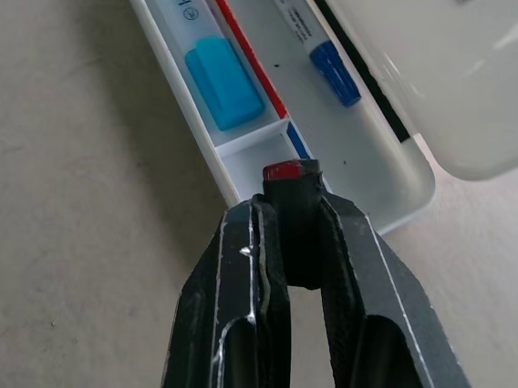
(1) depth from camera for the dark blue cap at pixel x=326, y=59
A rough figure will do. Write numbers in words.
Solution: seven inches
